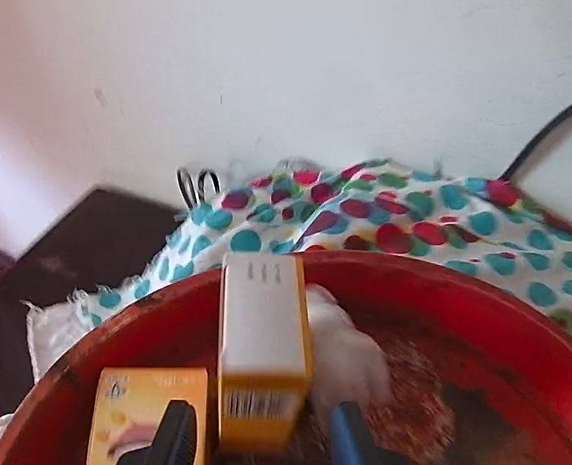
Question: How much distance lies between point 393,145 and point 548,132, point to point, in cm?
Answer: 13.7

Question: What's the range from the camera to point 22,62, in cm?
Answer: 51.5

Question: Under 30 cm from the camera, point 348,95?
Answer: No

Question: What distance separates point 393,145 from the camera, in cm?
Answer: 38.2

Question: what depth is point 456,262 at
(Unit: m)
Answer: 0.296

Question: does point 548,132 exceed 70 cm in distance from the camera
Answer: No

